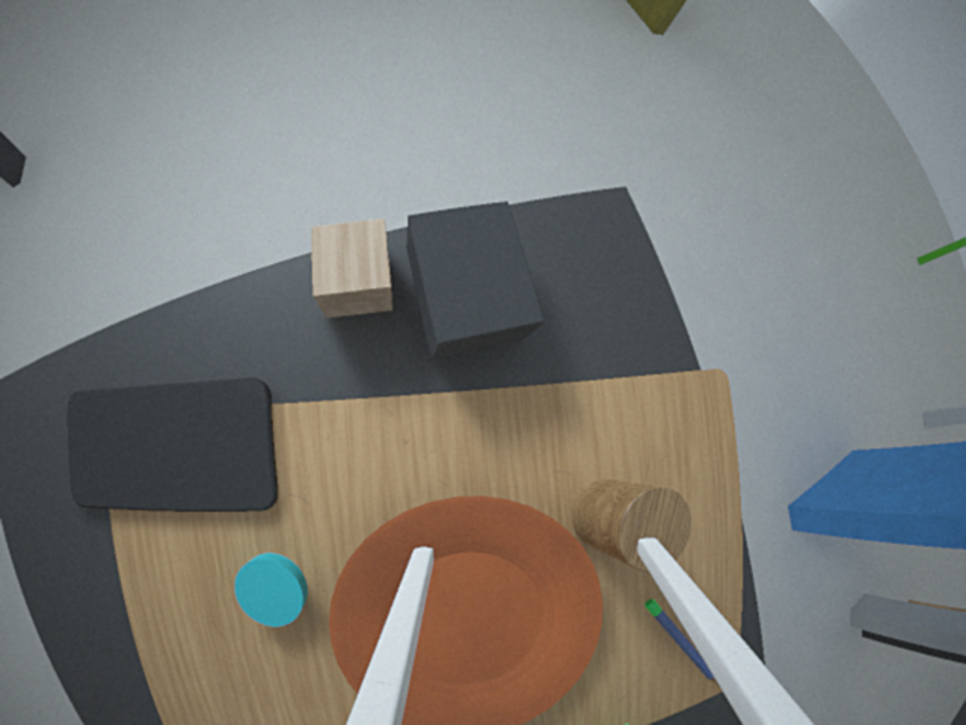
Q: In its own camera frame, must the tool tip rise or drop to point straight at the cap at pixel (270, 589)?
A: Should be down.
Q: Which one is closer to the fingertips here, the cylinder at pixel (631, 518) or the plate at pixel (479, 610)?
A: The cylinder is nearer.
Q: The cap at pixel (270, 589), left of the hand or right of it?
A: It's left for the cap at pixel (270, 589).
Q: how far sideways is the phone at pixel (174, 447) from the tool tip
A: Should be 195 millimeters left.
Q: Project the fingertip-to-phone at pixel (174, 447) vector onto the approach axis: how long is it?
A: The phone at pixel (174, 447): 88 millimeters.
